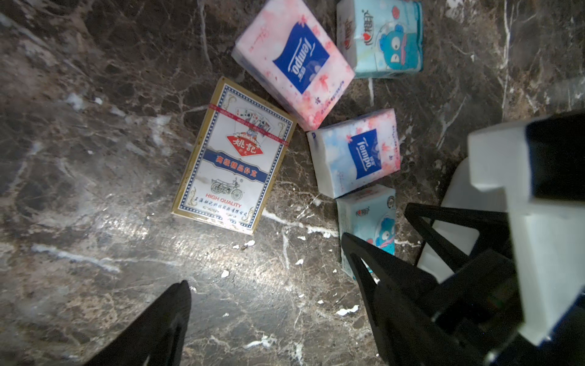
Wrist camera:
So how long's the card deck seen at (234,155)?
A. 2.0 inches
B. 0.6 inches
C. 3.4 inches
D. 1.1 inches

C

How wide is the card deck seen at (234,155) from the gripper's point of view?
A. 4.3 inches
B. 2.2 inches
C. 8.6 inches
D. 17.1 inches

B

